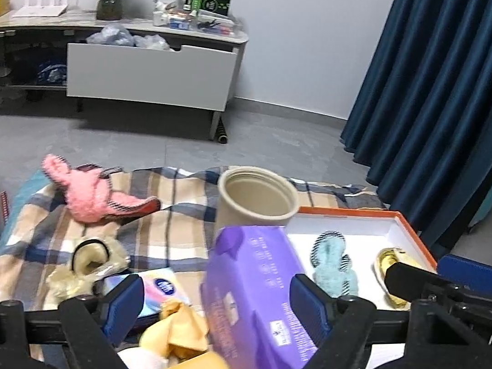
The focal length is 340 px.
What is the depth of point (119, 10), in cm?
117.9
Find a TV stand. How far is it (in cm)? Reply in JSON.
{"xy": [150, 69], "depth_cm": 113.0}
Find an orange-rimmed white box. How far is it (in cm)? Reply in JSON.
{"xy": [396, 220], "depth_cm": 48.4}
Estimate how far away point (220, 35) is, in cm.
122.3
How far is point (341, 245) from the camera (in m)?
0.414
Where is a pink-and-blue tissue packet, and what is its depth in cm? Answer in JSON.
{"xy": [164, 286], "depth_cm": 33.2}
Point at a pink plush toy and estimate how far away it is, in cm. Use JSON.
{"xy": [95, 195], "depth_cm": 39.5}
